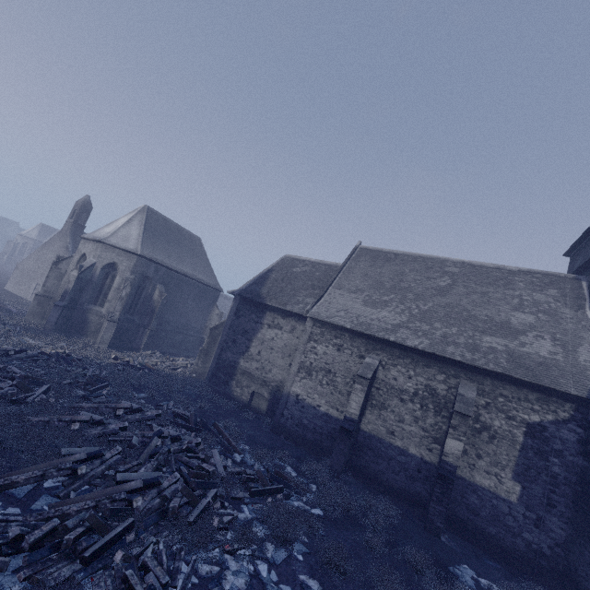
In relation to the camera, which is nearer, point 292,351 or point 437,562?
point 437,562

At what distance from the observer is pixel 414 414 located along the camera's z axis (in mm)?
13891

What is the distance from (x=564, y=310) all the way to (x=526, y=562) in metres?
10.8

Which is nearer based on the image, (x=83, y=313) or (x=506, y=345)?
(x=506, y=345)

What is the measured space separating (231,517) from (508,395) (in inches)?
465

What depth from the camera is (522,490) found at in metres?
11.5

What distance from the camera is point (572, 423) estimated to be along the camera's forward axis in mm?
11422

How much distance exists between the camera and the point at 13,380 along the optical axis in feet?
36.7

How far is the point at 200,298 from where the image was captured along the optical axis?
2959 centimetres

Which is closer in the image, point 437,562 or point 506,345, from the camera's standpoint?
point 437,562

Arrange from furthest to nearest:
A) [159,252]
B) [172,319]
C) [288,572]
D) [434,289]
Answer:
[172,319] → [159,252] → [434,289] → [288,572]

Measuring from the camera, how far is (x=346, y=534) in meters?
9.60

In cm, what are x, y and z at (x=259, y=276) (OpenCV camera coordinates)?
(-271, -145, 2256)

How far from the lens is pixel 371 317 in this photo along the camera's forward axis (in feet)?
54.0

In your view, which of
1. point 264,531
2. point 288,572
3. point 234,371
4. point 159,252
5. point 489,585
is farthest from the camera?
point 159,252

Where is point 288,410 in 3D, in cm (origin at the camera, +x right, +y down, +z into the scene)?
(-39, 656, 1673)

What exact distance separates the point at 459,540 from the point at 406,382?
6239mm

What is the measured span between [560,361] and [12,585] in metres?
17.7

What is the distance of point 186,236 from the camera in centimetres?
2981

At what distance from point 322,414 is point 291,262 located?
12122 millimetres

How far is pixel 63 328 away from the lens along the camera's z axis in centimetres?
2125

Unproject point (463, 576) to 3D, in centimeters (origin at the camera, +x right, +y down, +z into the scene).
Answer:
(532, 890, 932)

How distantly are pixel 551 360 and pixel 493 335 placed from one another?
230 centimetres
